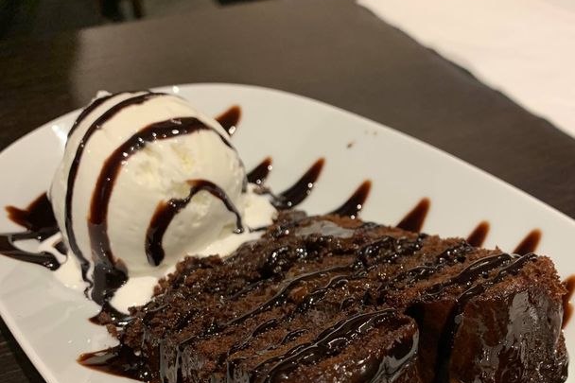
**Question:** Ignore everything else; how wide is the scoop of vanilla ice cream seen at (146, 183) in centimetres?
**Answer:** 5.6

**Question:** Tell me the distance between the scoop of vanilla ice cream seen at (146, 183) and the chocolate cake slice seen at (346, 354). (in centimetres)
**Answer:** 9.6

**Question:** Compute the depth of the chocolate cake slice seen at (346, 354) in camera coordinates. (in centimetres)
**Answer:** 25.0

